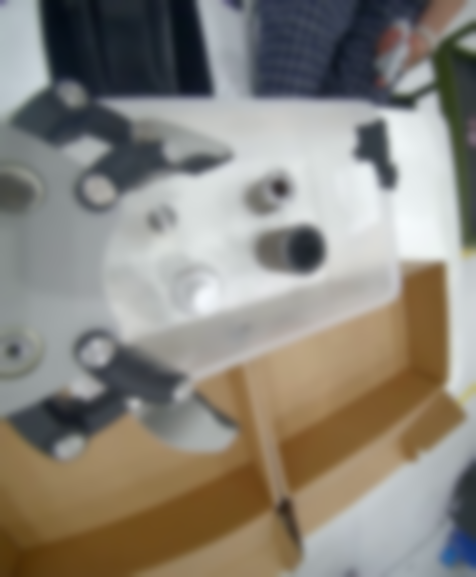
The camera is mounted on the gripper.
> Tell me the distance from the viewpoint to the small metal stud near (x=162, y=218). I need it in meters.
Maybe 0.19 m.
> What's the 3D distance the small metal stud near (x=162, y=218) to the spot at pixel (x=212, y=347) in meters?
About 0.12 m, straight-line.
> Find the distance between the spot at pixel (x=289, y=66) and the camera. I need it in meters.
Looks like 0.38 m.
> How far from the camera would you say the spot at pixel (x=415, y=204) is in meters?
0.37 m or so.
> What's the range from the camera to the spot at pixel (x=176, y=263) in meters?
Roughly 0.24 m.
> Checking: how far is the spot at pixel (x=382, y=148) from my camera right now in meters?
It's about 0.20 m away.
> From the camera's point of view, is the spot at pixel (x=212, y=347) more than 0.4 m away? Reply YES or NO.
NO
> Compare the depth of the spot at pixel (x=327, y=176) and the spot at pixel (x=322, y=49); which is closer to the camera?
Should be the spot at pixel (x=327, y=176).
